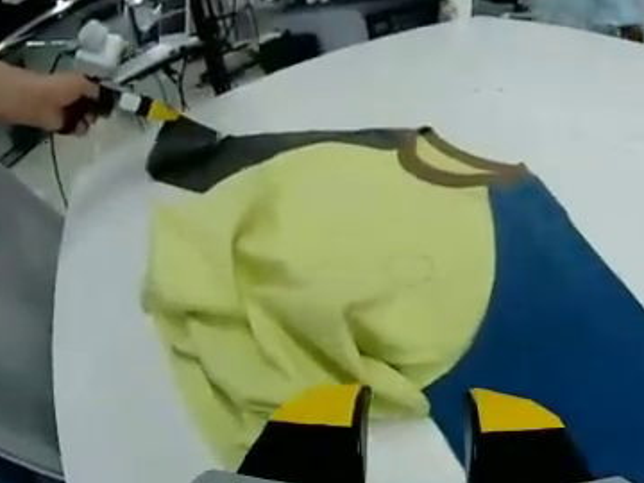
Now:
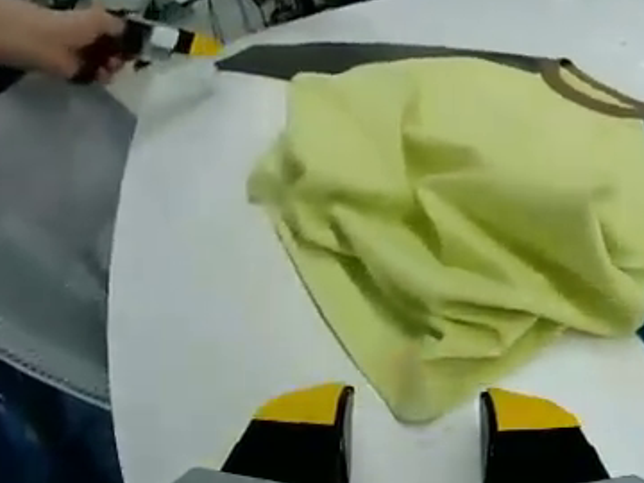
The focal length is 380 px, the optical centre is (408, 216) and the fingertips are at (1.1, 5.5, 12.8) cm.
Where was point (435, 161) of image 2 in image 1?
[261, 273]
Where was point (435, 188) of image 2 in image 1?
[258, 302]
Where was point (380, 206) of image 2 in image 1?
[223, 319]
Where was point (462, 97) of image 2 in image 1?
[310, 195]
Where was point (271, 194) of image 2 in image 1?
[155, 307]
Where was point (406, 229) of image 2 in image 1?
[242, 337]
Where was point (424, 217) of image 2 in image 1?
[251, 327]
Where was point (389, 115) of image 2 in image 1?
[223, 236]
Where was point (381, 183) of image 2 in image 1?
[217, 301]
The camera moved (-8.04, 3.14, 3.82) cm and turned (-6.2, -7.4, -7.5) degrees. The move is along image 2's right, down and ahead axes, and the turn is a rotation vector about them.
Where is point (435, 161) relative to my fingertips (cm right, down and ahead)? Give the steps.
Same point in image 1: (261, 273)
Lens distortion: too large to triangulate
Depth ≈ 20.4 cm
Right of the camera = (x − centre x) × depth ÷ focal length = (435 − 408) × 20.4 ÷ 380 = 1.4 cm
Down from the camera = (y − centre y) × depth ÷ focal length = (161 − 216) × 20.4 ÷ 380 = -3.0 cm
Offset = (right, down, depth) − fingertips = (1.4, -3.0, 20.4) − (1.1, 5.5, 12.8) = (0.3, -8.5, 7.6) cm
Between the fingers? no
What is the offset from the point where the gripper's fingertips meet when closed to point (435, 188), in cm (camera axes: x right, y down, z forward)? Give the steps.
Same point in image 1: (258, 302)
Lens distortion: too large to triangulate
Depth ≈ 18.8 cm
Right of the camera = (x − centre x) × depth ÷ focal length = (435 − 408) × 18.8 ÷ 380 = 1.3 cm
Down from the camera = (y − centre y) × depth ÷ focal length = (188 − 216) × 18.8 ÷ 380 = -1.4 cm
Offset = (right, down, depth) − fingertips = (1.3, -1.4, 18.8) − (1.1, 5.5, 12.8) = (0.2, -6.9, 6.0) cm
Between the fingers? no
